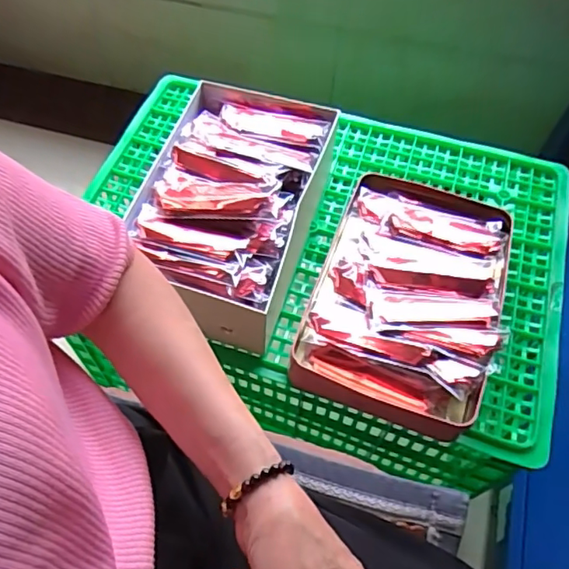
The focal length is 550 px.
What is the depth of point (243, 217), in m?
0.65
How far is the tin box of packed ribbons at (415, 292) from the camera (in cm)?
66.3
